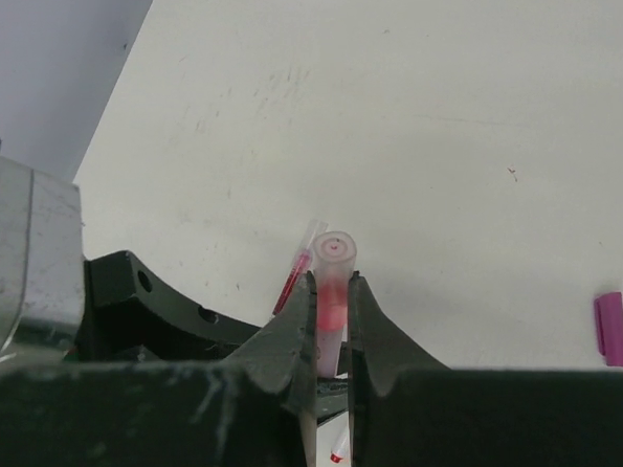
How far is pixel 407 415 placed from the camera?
0.105ft

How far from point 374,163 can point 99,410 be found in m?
0.34

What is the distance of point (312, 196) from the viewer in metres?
0.38

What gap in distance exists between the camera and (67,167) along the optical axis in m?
0.65

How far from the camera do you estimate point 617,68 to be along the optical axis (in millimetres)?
291

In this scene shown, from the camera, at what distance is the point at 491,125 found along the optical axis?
32.3cm

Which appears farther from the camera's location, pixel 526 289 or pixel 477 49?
pixel 477 49

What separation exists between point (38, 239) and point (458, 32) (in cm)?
36.2

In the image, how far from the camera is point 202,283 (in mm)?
411

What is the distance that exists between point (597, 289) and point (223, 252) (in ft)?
0.96

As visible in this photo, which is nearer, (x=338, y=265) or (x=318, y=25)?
(x=338, y=265)

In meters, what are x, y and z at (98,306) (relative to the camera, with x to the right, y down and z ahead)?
(-0.060, 0.020, 0.131)

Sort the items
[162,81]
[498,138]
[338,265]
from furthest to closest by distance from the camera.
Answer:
[162,81], [498,138], [338,265]

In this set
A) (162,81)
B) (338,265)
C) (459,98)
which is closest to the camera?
(338,265)

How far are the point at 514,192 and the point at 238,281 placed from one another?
232 mm

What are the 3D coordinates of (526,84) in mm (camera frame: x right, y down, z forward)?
(157, -109, 319)

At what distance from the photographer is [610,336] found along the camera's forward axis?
0.805ft

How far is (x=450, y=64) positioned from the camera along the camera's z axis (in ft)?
1.16

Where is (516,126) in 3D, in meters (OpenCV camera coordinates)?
(0.147, -0.077, 0.314)

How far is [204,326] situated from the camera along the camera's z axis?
0.16m

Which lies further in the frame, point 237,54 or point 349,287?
point 237,54

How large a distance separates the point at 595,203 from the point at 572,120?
0.202 ft
